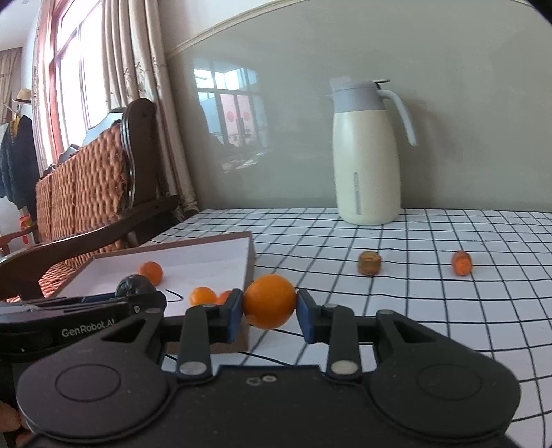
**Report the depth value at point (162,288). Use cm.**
36.7 centimetres

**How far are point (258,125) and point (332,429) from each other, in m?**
0.676 metres

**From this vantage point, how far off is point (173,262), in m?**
0.425 metres

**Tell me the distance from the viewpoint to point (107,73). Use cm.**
68.6 centimetres

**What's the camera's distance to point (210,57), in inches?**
23.8 inches

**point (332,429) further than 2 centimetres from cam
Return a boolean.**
true

